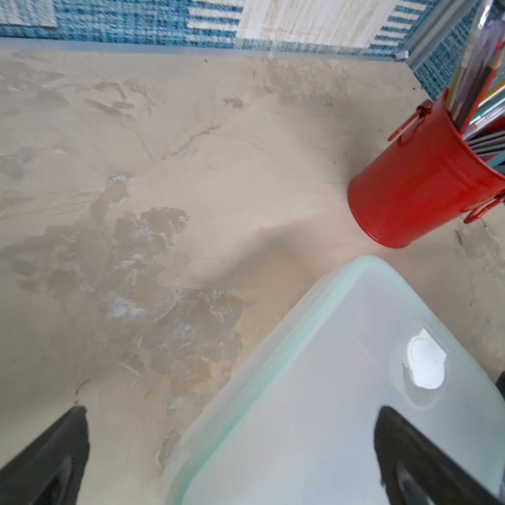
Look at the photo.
How do I reposition the tool tip sideways and up or down so it's aimed at the red pencil cup? Measure in inches. No need to be exact.
right 7; up 1
